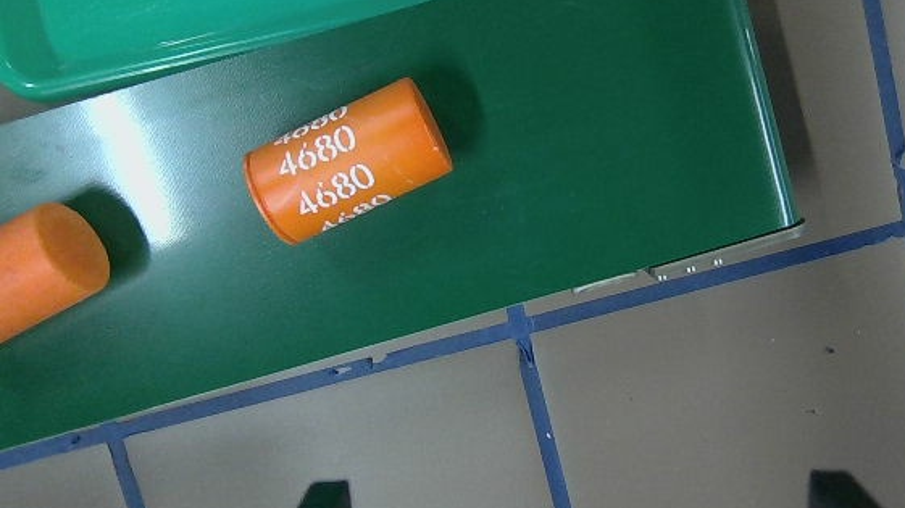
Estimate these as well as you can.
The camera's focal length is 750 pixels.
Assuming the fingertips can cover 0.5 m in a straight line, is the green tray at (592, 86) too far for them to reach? No.
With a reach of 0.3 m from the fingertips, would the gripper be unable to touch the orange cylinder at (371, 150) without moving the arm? No.
